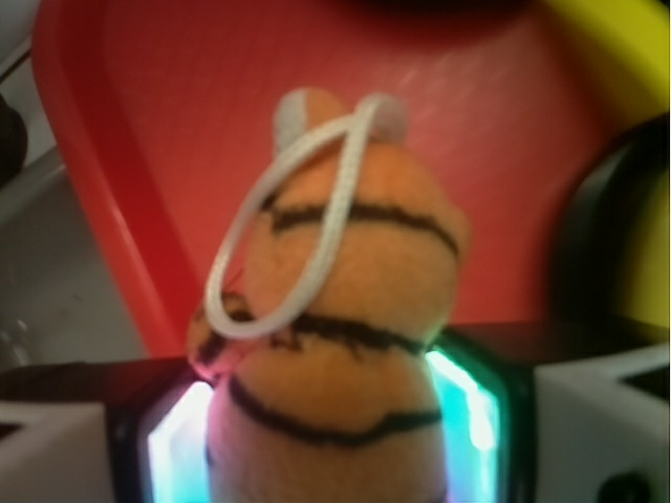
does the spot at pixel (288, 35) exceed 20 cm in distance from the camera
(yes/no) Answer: no
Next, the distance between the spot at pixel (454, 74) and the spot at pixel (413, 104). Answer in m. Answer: around 0.015 m
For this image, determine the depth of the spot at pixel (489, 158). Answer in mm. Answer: around 105 mm
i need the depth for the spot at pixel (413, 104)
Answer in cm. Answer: around 10.7 cm
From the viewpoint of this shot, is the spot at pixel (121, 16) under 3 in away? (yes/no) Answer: no
